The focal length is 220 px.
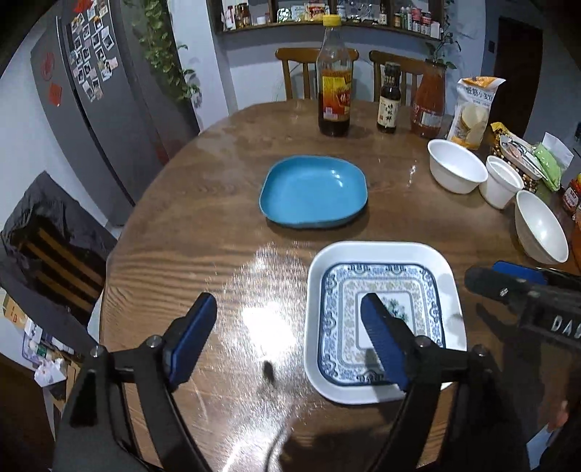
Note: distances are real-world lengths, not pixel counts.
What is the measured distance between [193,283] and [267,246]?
0.095m

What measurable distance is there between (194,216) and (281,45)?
1296mm

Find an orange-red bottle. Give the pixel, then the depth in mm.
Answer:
(429, 104), 332 mm

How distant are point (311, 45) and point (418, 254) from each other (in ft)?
4.491

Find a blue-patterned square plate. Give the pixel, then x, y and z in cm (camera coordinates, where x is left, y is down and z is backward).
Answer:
(385,291), at (-8.9, 5.1, -19.5)

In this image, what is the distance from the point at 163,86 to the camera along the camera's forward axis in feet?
2.730

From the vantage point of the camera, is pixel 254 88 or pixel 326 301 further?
pixel 254 88

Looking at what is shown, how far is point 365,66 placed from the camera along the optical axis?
1020 millimetres

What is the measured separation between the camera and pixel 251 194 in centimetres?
31.0

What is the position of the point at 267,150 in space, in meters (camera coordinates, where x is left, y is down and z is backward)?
(0.045, -0.158, -0.383)

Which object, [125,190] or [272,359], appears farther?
[125,190]

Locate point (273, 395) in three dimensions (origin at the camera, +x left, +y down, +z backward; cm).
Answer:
(1.5, 13.5, -15.5)

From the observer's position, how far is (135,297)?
0.715ft

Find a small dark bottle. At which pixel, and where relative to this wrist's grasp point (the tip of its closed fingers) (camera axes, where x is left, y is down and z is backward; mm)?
(387, 100), offset (-191, -306, -220)

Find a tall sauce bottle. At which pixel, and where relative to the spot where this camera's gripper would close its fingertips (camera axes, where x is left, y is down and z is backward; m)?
(335, 80), offset (-0.074, -0.301, -0.174)

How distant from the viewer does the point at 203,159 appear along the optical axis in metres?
0.390

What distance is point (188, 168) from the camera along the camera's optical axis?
37.8 centimetres

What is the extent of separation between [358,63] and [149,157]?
1328mm

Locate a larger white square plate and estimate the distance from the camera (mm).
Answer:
(385, 251), 208 mm

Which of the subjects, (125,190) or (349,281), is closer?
(349,281)

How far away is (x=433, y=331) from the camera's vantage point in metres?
0.163

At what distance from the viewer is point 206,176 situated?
35.2cm

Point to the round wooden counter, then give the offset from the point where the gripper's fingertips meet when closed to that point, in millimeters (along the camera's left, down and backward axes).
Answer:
(203,203), offset (129, -84, -177)
